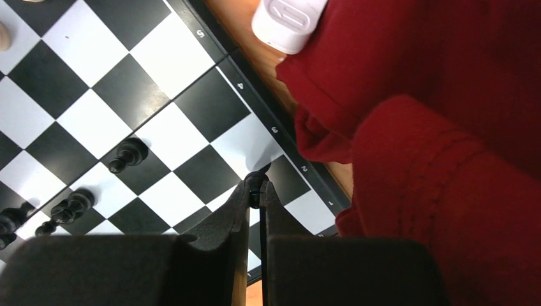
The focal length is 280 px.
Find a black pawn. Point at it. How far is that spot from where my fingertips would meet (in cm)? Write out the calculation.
Where the fingertips would meet: at (257, 187), depth ≈ 14.9 cm
Black pawn: at (132, 150), depth ≈ 16.1 cm
Ahead = object depth − fingertip depth = 16.1 − 14.9 = 1.2 cm
Right of the fingertips ≈ -7.4 cm
Down from the fingertips ≈ -2.0 cm
Total distance = √(ahead² + right² + down²) = √(1.2² + (-7.4)² + (-2.0)²) = 7.8 cm
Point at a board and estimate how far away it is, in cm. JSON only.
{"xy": [122, 69], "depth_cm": 14.7}
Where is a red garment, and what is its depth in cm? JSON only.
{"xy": [412, 76], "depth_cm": 11.0}
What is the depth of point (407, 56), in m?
0.107
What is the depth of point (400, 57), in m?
0.107
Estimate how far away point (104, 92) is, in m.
0.152
